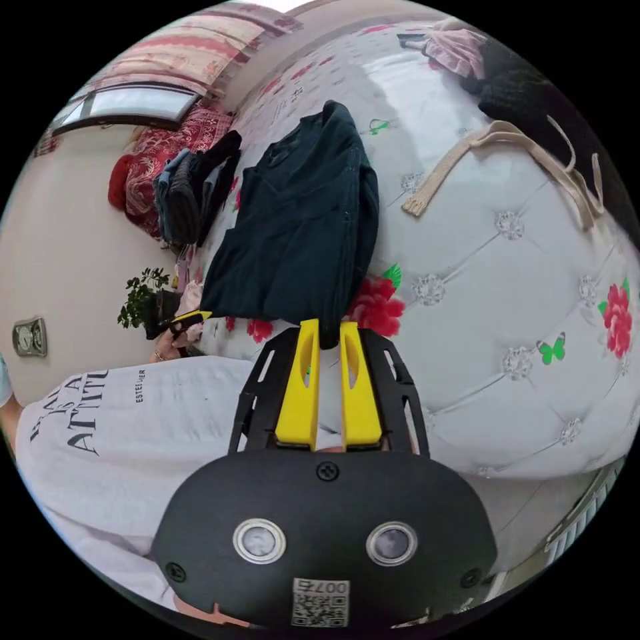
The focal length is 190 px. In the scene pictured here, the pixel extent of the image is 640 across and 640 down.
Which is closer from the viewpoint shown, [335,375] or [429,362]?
[429,362]

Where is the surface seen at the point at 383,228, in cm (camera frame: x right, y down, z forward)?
(10.3, -15.4, 26.6)

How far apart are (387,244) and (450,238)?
0.096 metres

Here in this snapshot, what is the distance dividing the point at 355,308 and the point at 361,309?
1.1 centimetres

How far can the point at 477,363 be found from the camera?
0.597 ft

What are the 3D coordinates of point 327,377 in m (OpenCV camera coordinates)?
(0.015, 0.094, 0.328)

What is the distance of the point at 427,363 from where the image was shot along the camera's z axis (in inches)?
8.93

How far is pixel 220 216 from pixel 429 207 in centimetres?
97.6

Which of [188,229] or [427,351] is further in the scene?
[188,229]

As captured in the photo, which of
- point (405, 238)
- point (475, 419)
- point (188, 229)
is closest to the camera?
point (475, 419)

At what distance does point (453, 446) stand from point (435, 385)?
9.9cm

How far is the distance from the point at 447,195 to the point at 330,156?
252mm

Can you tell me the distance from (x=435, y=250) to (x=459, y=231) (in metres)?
0.044

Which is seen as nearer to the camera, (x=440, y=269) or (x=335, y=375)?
(x=440, y=269)

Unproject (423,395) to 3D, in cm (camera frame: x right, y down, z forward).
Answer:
(14.7, 9.7, 22.6)

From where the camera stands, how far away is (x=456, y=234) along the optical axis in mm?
195

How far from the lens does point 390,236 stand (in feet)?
0.854

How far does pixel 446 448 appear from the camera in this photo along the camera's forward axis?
195 mm

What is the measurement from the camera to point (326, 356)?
13.10 inches

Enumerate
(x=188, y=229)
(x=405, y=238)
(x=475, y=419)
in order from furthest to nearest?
(x=188, y=229), (x=405, y=238), (x=475, y=419)

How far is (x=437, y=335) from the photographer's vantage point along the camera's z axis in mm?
220

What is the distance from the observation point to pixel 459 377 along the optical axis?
0.196 meters

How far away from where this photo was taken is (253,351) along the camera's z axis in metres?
0.521
